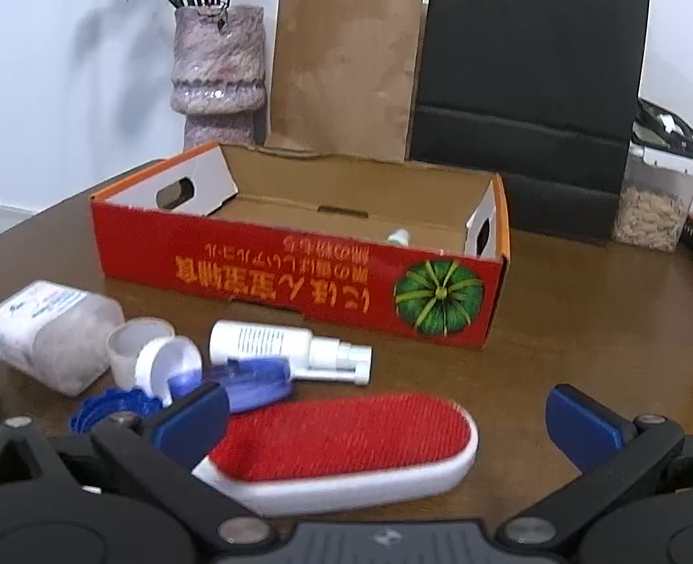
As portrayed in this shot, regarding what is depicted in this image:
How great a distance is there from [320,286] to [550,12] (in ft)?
1.290

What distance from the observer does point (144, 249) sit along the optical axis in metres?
0.362

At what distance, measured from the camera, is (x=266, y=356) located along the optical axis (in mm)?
279

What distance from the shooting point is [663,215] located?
496 millimetres

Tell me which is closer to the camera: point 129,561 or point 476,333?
point 129,561

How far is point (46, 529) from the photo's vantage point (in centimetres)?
5.0

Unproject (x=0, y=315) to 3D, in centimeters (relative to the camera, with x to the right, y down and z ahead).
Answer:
(-22.5, 2.2, 25.5)

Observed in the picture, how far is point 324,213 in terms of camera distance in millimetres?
545

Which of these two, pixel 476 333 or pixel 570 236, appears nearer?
pixel 476 333

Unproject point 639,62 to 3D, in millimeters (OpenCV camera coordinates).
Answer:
(316, -242, 422)

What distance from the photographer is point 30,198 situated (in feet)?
3.051

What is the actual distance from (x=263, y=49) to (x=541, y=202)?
42.0 cm

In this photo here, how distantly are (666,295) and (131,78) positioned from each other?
2.789 ft

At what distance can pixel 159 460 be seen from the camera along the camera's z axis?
75 mm

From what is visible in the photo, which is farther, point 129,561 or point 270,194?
point 270,194

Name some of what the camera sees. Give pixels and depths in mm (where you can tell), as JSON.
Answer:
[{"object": "blue lid", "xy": [109, 409]}, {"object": "white spray bottle", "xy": [290, 346]}, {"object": "red cardboard box", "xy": [283, 261], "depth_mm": 332}, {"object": "food container", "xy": [659, 199], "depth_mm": 489}, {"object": "jar", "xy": [51, 334], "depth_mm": 244}, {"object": "red lint brush", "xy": [349, 444], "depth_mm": 210}]

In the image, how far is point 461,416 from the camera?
0.748 ft

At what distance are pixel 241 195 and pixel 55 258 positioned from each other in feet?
0.776
